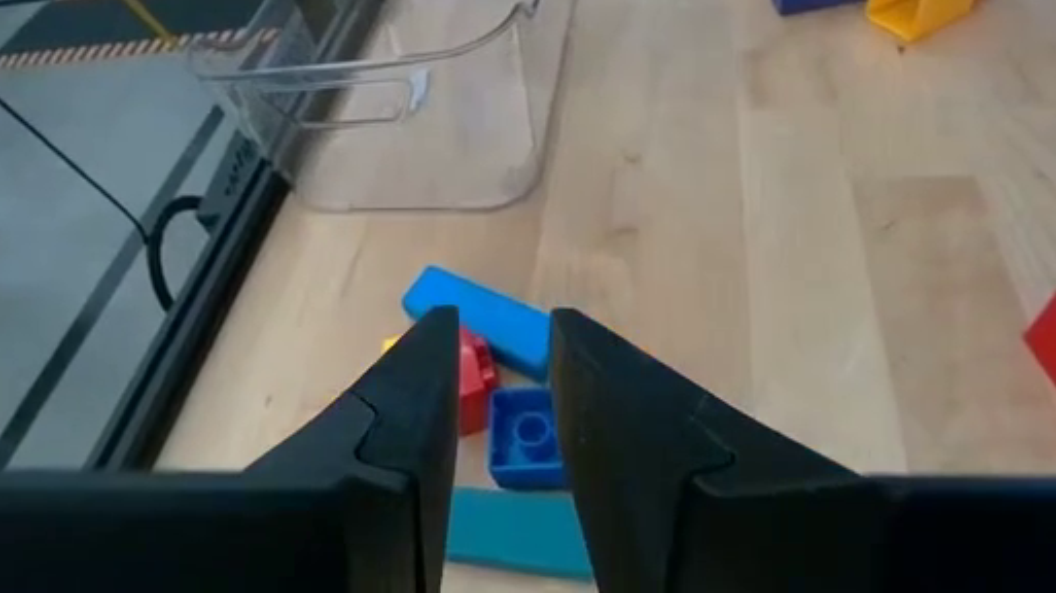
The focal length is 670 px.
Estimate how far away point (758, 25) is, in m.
0.389
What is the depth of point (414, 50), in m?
0.468
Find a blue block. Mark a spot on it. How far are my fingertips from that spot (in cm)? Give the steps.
Where the fingertips would meet: pixel (509, 345), depth ≈ 11.0 cm
Blue block: pixel (528, 468), depth ≈ 23.8 cm
Forward = object depth - fingertip depth = 23.8 - 11.0 = 12.8 cm
Right of the fingertips ≈ 1.9 cm
Down from the fingertips ≈ 6.6 cm
Total distance = √(forward² + right² + down²) = √(12.8² + 1.9² + 6.6²) = 14.5 cm
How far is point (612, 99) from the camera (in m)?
0.381
